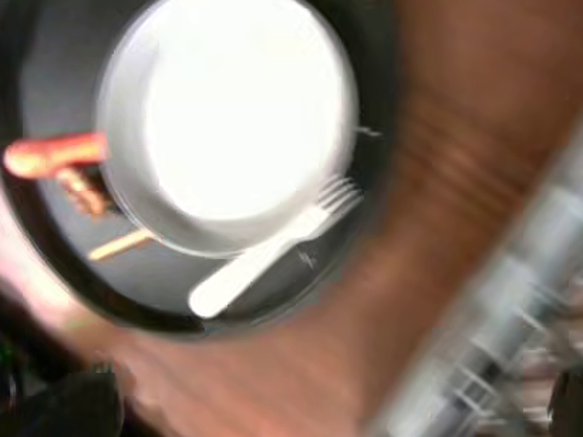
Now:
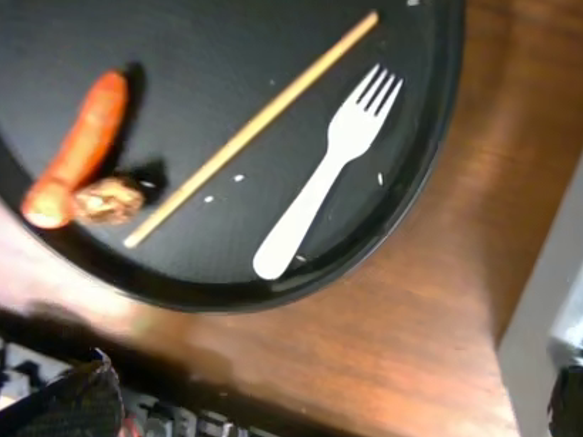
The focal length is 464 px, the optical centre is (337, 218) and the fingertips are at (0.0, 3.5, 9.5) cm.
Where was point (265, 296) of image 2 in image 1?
[185, 330]
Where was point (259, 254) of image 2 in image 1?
[193, 292]
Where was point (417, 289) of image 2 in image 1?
[309, 366]
